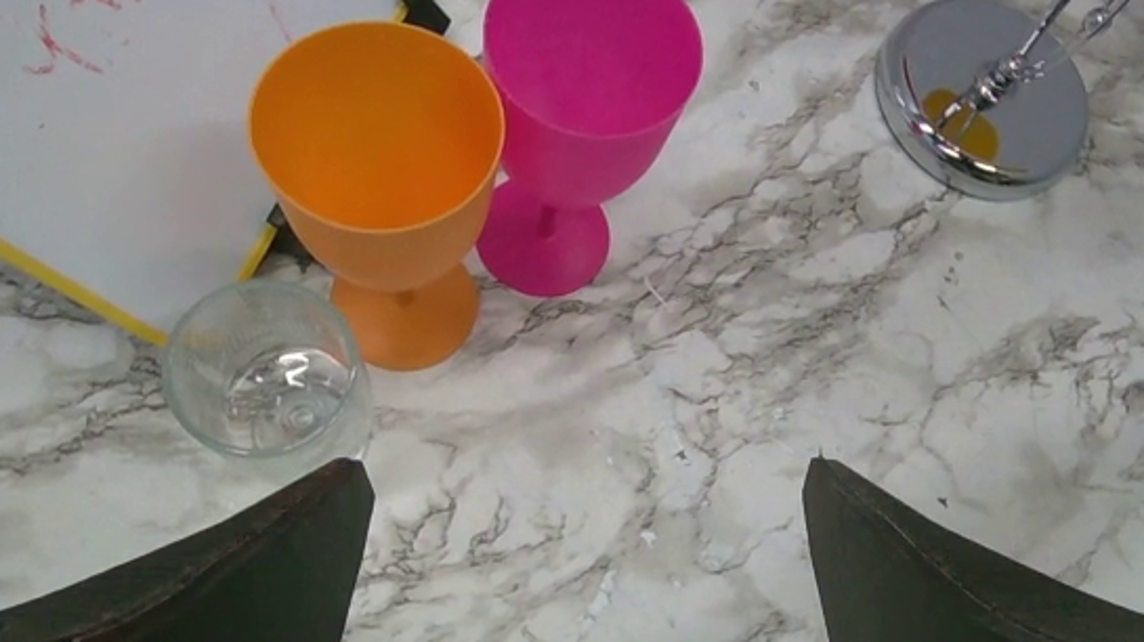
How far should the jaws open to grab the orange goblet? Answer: Around 3.1 inches, I'd say.
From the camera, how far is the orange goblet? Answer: About 12.7 inches.
